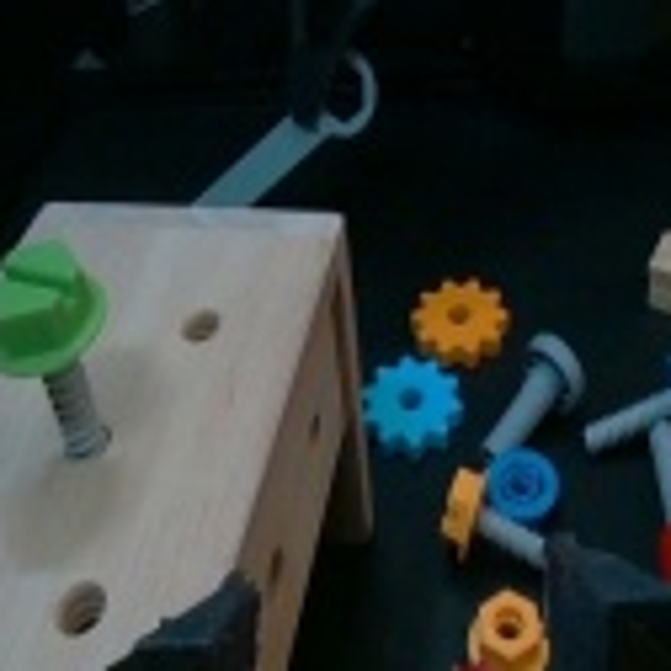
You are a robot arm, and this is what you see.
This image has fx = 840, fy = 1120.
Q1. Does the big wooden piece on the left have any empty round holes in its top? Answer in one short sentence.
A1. Yes, there are empty round holes in its top.

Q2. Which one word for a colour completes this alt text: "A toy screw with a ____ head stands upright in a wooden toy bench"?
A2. Green

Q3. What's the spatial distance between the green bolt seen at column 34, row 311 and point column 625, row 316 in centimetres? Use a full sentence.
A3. distance from the green bolt seen at column 34, row 311 to point column 625, row 316 is roughly 32.3 centimeters

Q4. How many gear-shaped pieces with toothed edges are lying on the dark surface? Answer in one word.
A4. Two

